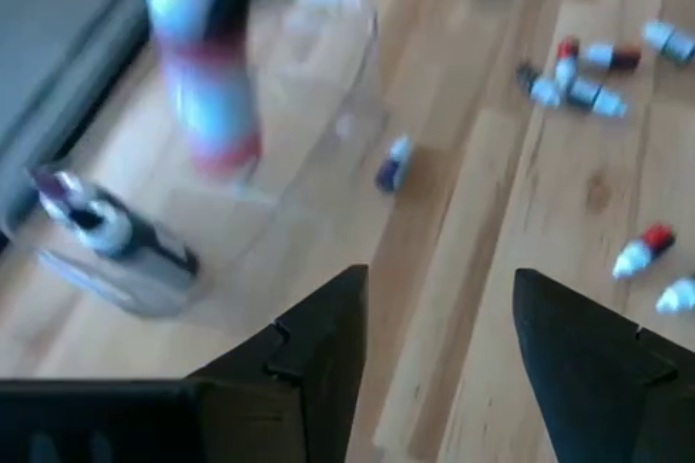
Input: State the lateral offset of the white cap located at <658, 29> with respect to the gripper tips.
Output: right 20.9 cm
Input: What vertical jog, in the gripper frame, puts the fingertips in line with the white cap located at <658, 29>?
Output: up 6.8 cm
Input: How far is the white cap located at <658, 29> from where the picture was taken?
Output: 40.2 cm
